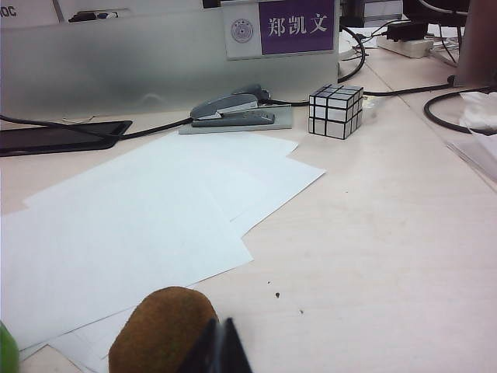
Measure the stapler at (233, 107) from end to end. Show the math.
True size ≈ 15.8 cm
Edge pixels: (192, 110), (284, 105)
Apparent size = √((284 − 192)² + (110 − 105)²) = 92 px
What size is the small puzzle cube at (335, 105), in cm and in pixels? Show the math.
True size ≈ 7.6 cm
Edge pixels: (334, 136), (336, 84)
Apparent size = √((336 − 334)² + (136 − 84)²) = 52 px
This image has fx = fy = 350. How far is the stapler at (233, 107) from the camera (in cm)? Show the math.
Depth = focal length × true size / apparent size = 350 × 15.8 / 92 = 60.1 cm
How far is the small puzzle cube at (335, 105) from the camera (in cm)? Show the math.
Depth = focal length × true size / apparent size = 350 × 7.6 / 52 = 51.2 cm
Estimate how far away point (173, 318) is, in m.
0.203
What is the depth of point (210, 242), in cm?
33.5
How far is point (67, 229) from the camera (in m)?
0.374
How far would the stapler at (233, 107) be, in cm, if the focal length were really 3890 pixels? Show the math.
Depth = focal length × true size / apparent size = 3890 × 15.8 / 92 = 668.1 cm
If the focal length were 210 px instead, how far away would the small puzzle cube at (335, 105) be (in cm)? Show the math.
Depth = focal length × true size / apparent size = 210 × 7.6 / 52 = 30.7 cm
